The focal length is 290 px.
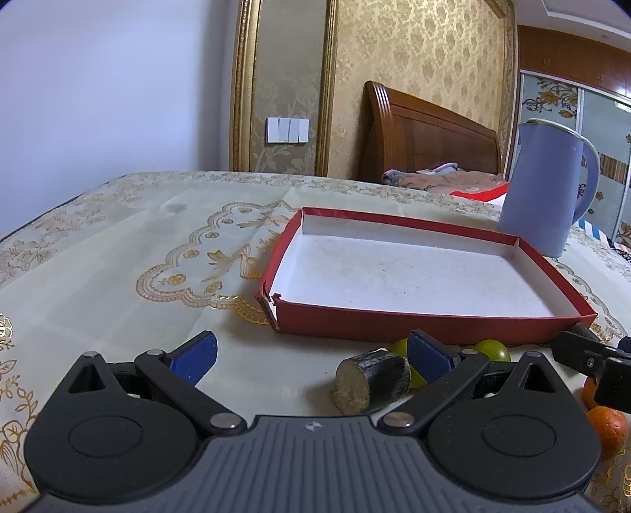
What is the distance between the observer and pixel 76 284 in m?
0.232

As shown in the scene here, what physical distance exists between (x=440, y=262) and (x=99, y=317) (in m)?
0.365

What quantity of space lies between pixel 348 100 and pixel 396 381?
1258 millimetres

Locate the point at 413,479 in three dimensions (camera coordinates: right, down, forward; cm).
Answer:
(1.9, 4.0, 4.1)

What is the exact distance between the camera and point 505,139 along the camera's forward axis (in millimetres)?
2404

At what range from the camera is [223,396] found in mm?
158

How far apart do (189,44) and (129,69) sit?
21.6 cm

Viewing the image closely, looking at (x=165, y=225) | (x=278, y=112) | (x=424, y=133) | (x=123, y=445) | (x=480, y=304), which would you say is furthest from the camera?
(x=424, y=133)

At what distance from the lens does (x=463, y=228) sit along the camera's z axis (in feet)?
1.177

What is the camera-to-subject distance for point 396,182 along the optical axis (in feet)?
3.851

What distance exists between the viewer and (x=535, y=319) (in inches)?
7.36

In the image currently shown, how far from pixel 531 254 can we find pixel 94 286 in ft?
1.725

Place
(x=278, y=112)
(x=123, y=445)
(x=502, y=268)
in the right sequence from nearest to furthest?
1. (x=123, y=445)
2. (x=502, y=268)
3. (x=278, y=112)

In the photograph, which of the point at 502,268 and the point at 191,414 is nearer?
the point at 191,414

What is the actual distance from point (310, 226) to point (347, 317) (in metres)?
0.194

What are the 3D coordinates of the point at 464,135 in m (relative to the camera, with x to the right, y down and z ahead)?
(1.040, -0.869, 1.700)

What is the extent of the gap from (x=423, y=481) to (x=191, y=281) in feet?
0.865

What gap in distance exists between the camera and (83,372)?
0.231 feet

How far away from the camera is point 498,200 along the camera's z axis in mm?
1358

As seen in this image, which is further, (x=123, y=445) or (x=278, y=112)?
(x=278, y=112)

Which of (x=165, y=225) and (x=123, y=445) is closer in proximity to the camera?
(x=123, y=445)

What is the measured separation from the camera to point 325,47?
2.997 feet

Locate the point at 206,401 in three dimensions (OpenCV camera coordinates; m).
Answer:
(-0.028, 0.036, 0.067)
